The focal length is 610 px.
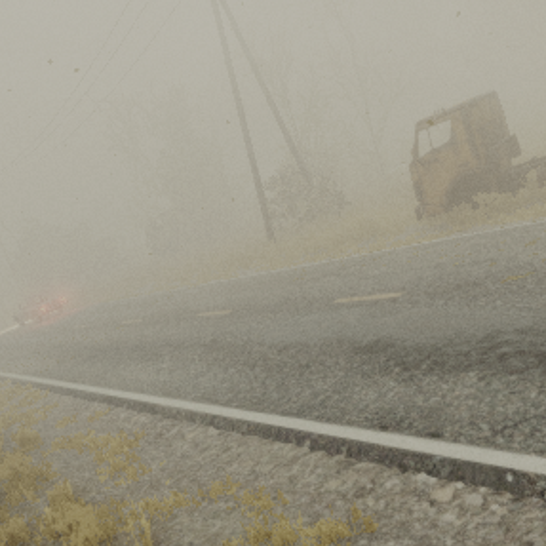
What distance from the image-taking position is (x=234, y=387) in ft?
28.6

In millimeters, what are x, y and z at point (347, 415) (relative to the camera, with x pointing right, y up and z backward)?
(767, -1538, -6461)

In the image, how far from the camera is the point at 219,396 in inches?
338

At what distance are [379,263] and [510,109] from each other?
95.2 ft

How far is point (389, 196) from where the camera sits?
2429 cm

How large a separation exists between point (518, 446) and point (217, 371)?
5.63 metres

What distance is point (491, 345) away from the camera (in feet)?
22.3

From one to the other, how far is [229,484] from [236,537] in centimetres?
93

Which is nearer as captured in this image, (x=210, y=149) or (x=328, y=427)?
(x=328, y=427)

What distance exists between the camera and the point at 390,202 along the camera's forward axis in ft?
71.3

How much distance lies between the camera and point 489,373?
6.17 m

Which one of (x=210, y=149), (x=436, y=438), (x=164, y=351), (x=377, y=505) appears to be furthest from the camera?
(x=210, y=149)

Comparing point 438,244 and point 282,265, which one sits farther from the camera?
point 282,265

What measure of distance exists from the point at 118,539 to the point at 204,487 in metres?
1.06

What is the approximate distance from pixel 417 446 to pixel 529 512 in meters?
1.26

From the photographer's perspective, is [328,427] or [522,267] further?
[522,267]

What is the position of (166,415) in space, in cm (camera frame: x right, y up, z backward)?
(-164, -220, -898)

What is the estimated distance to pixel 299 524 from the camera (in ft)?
16.4

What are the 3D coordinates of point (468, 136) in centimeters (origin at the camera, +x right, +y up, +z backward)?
(422, 289, -1483)

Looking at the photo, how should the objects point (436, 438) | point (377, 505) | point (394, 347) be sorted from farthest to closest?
1. point (394, 347)
2. point (436, 438)
3. point (377, 505)
